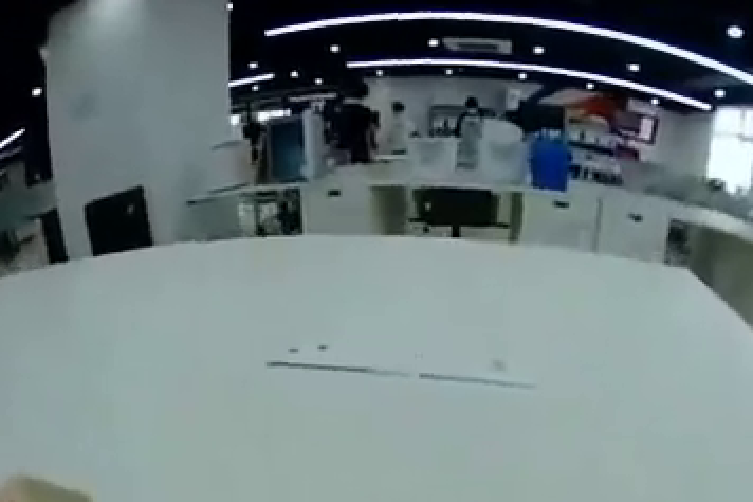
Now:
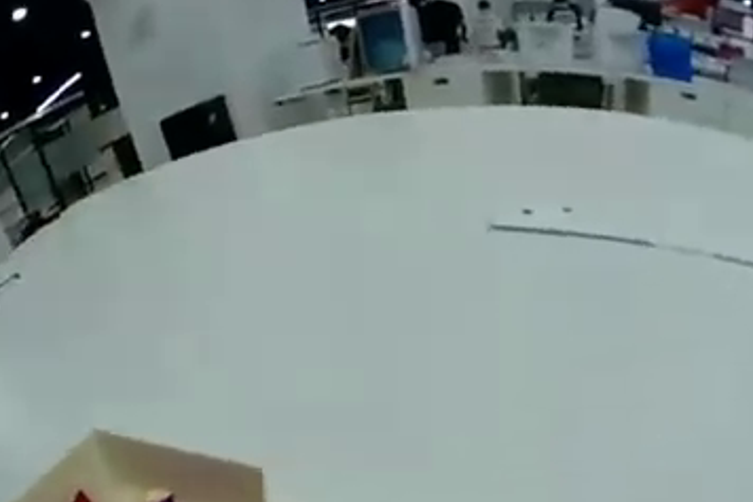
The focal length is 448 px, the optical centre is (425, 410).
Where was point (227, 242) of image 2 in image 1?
[108, 358]
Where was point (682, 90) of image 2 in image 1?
[555, 199]
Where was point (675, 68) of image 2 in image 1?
[552, 179]
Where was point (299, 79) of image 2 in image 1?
[210, 180]
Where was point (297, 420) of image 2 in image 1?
[122, 482]
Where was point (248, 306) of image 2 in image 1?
[111, 411]
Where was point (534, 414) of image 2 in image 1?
[235, 485]
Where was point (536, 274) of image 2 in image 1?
[278, 399]
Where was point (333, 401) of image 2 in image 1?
[141, 473]
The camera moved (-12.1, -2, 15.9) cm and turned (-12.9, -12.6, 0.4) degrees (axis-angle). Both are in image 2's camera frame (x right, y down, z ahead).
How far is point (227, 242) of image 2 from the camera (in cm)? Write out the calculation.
Match in image 1: (108, 358)
Lens distortion: too large to triangulate
Depth by eye ≈ 39.7 cm
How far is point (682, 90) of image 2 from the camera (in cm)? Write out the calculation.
Match in image 1: (555, 199)
Lens distortion: too large to triangulate
Depth by eye ≈ 136.5 cm
